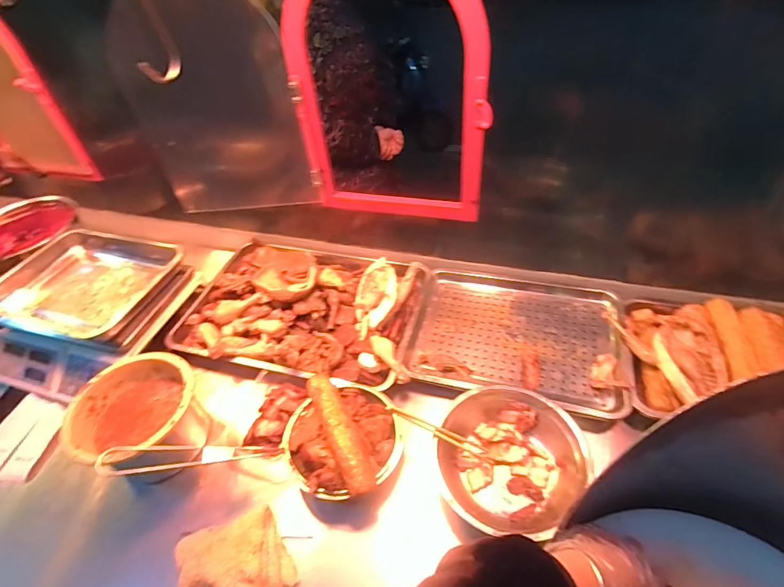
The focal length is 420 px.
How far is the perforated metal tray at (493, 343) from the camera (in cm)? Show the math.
Edge pixels: (405, 332), (630, 361)
True size: about 44.2 cm
Size in pixels = sqrt((630 - 405)^2 + (361 - 332)^2) = 227 px
Depth = focal length * true size / size in pixels = 420 * 44.2 / 227 = 81.8 cm
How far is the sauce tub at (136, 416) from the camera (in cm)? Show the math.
Edge pixels: (63, 420), (213, 420)
True size: about 25.4 cm
Size in pixels = 213 - 63 = 150 px
Depth = focal length * true size / size in pixels = 420 * 25.4 / 150 = 71.1 cm
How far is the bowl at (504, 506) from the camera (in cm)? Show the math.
Edge pixels: (437, 462), (593, 463)
True size: about 23.9 cm
Size in pixels = sqrt((593 - 437)^2 + (463 - 462)^2) = 156 px
Depth = focal length * true size / size in pixels = 420 * 23.9 / 156 = 64.3 cm
